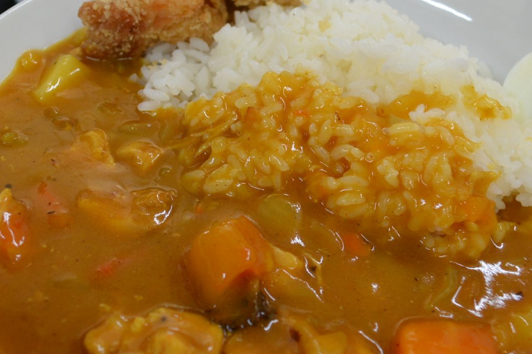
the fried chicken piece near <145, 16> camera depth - 9.7 inches
